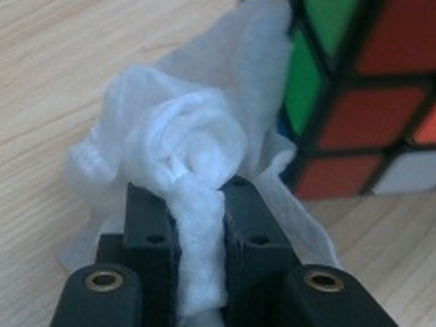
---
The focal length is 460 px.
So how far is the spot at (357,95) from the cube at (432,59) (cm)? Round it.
About 1 centimetre, straight-line.
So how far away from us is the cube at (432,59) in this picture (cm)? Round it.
8 centimetres or so.
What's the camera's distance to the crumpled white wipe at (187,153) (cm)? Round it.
It's about 10 centimetres away.
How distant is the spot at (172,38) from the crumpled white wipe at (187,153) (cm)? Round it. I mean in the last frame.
My estimate is 13 centimetres.
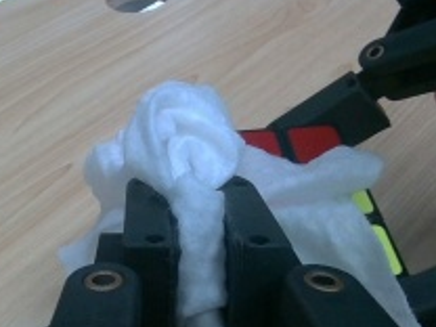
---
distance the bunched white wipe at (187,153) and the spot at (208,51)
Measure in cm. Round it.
Best guess: 22 centimetres.
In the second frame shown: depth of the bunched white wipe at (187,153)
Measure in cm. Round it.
Roughly 10 centimetres from the viewpoint.
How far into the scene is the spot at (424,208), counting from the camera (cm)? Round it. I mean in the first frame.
Maybe 18 centimetres.
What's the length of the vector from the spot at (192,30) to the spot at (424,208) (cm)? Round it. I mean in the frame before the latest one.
My estimate is 12 centimetres.
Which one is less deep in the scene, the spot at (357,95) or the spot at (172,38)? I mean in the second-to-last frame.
Looks like the spot at (357,95).
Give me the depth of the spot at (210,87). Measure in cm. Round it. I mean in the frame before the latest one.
Maybe 11 centimetres.
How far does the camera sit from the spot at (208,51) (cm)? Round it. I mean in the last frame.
About 30 centimetres from the camera.
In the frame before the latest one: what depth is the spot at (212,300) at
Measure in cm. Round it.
I'd say 8 centimetres.
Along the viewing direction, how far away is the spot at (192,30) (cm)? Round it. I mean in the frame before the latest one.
Depth: 21 centimetres.
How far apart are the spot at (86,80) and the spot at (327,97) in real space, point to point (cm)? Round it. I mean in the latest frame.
My estimate is 18 centimetres.
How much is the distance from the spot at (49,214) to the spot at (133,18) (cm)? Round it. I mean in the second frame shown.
It's about 18 centimetres.
